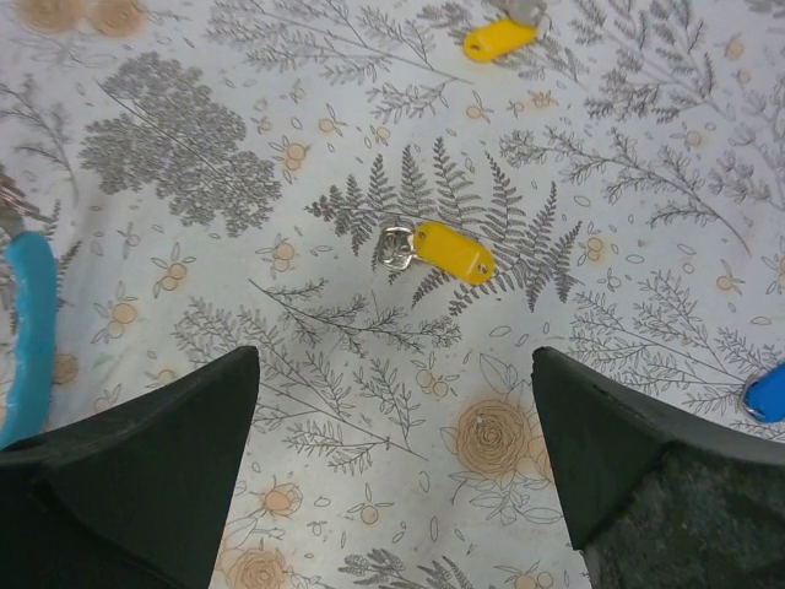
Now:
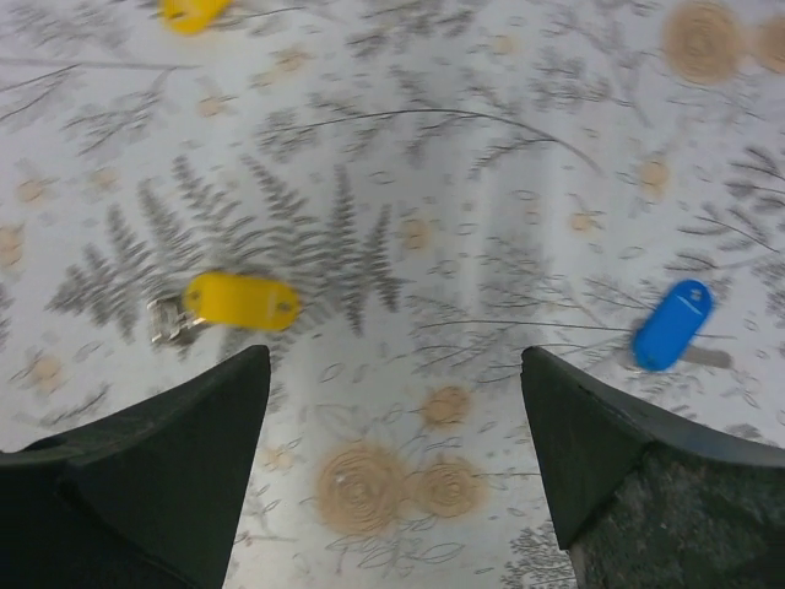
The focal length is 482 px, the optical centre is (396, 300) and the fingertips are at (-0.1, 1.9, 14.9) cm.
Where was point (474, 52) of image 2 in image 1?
[674, 137]
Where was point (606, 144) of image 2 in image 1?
[758, 232]
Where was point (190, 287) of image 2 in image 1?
[419, 229]
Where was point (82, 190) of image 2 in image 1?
[363, 137]
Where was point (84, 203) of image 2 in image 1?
[361, 145]
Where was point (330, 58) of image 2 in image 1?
[570, 108]
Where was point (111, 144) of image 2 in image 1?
[395, 113]
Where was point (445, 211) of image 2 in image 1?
[623, 241]
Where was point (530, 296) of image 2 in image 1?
[672, 326]
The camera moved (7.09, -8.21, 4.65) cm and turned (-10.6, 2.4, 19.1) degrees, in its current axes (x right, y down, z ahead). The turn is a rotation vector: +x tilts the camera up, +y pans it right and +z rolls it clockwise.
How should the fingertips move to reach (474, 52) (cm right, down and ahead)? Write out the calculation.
Match in image 1: (674, 137)
Lens distortion: small
Without the rotation = (674, 137) rotated by (10.6, -2.4, -19.1) degrees = (586, -53)
Shift in x = 586 - 474 = 112 px
Pixels from centre = 586 - 396 = 190 px
Depth = (focal length × move right - pixels from centre × move ahead) / shift = (482 × 7.09 - 190 × 4.65) / 112 = (3417.38 - 883.5) / 112 = 2533.88 / 112 = 22.6 cm
Right of the camera = (x - centre x) × depth / focal length = (474 - 396) × 22.6 / 482 = 3.7 cm
Down from the camera = (y - centre y) × depth / focal length = (52 - 300) × 22.6 / 482 = -11.6 cm
From the fingertips = (right, down, depth) - fingertips = (3.7, -11.6, 22.6) - (-0.1, 1.9, 14.9) = (3.8, -13.5, 7.7) cm
Between the fingers? no
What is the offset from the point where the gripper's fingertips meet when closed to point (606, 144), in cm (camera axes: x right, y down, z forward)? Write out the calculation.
Match in image 1: (758, 232)
Lens distortion: small
Without the rotation = (758, 232) rotated by (10.6, -2.4, -19.1) degrees = (692, 24)
Shift in y = 24 - 144 = -120 px
Pixels from centre = 24 - 300 = -276 px
Depth = (focal length × move down - pixels from centre × move ahead) / shift = (482 × (-8.21) - (-276) × 4.65) / (-120) = (-3957.22 - (-1283.4)) / (-120) = -2673.82 / (-120) = 22.3 cm
Right of the camera = (x - centre x) × depth / focal length = (606 - 396) × 22.3 / 482 = 9.7 cm
Down from the camera = (y - centre y) × depth / focal length = (144 - 300) × 22.3 / 482 = -7.2 cm
From the fingertips = (right, down, depth) - fingertips = (9.7, -7.2, 22.3) - (-0.1, 1.9, 14.9) = (9.8, -9.1, 7.4) cm
Between the fingers? no
